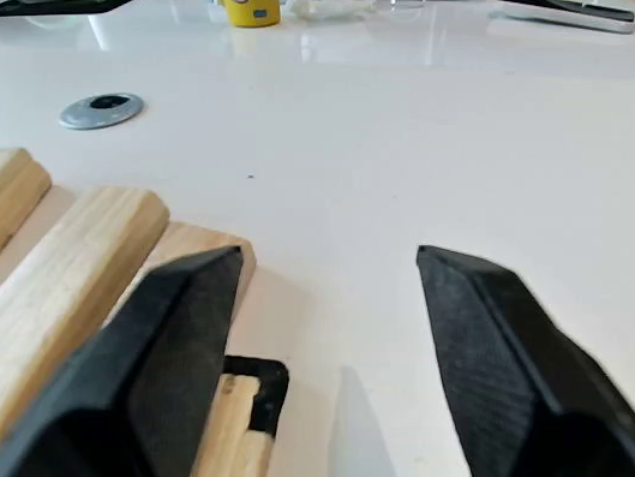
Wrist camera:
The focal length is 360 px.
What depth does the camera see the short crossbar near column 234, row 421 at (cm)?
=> 10.8
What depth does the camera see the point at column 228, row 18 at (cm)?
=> 47.2
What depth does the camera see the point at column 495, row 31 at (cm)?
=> 39.9
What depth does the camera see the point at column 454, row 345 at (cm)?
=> 7.7
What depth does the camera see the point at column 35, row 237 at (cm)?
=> 17.8
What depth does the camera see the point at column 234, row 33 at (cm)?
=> 43.2
